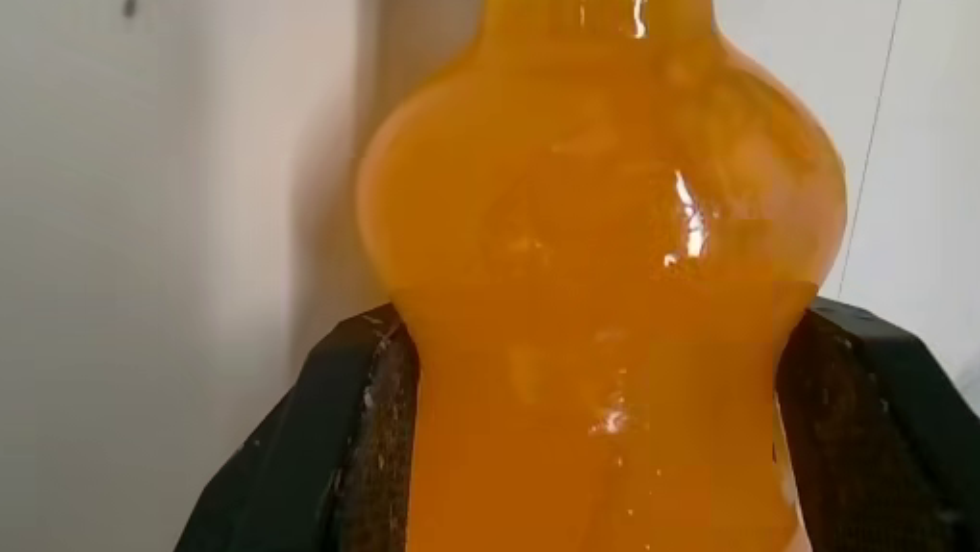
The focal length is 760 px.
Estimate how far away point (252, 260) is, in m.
0.094
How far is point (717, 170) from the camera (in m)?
0.079
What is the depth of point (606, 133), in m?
0.078
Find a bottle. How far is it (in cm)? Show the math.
Position in the image: (604, 366)
Endpoints: (367, 250), (838, 250)
Span in pixels = 838 - 367 = 471 px
True span ≈ 5.5 cm
Depth = focal length × true span / span in pixels = 760 × 5.5 / 471 = 8.9 cm
